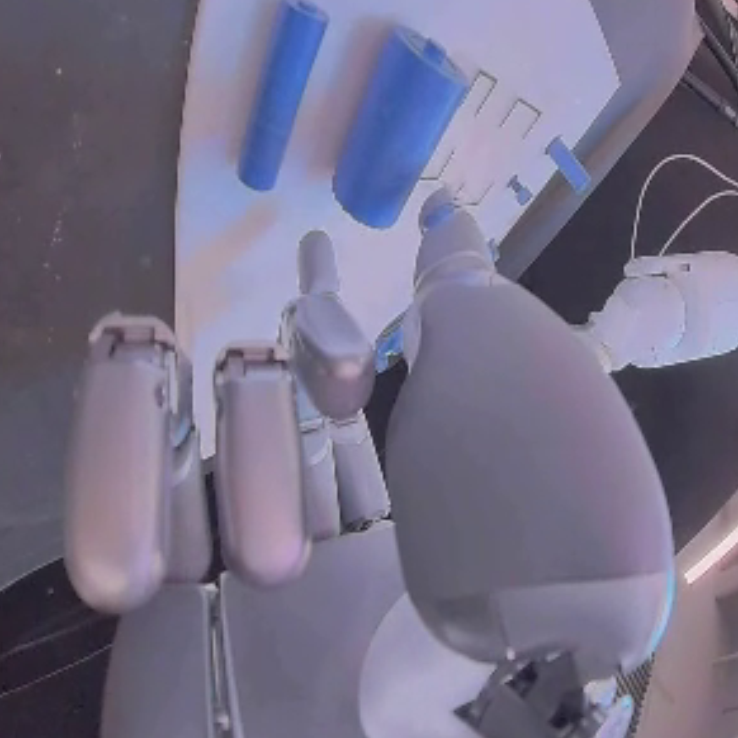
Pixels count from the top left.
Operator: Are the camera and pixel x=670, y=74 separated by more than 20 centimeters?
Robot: yes
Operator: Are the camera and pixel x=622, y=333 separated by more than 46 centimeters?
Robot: no
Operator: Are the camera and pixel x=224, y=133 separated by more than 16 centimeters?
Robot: no
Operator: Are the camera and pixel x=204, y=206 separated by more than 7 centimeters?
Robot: yes
